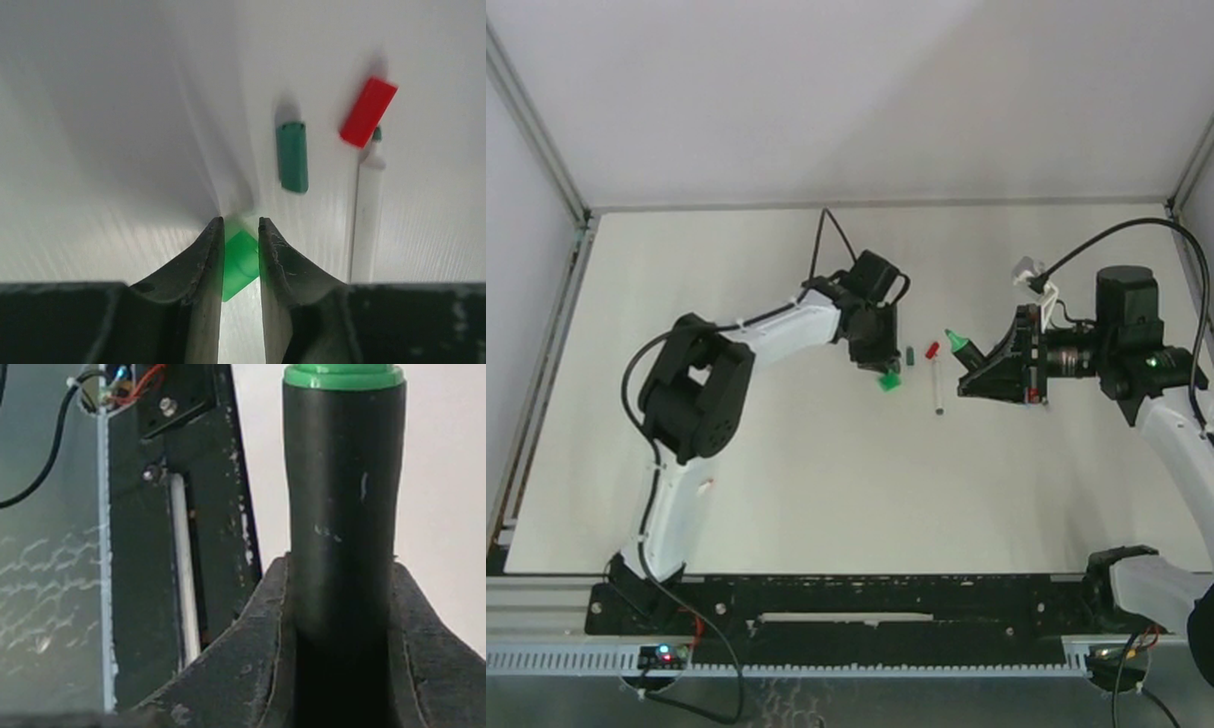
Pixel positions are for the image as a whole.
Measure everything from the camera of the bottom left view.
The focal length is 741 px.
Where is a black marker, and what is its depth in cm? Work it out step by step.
Pixel: (343, 508)
Edges: (289, 523), (394, 523)
Span in the image = 394 - 289 = 105 px
True span ≈ 1.4 cm
Depth = focal length · true span / span in the image = 741 · 1.4 / 105 = 9.9 cm
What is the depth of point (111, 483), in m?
0.579
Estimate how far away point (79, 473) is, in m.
0.603
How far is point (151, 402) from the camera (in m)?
0.587
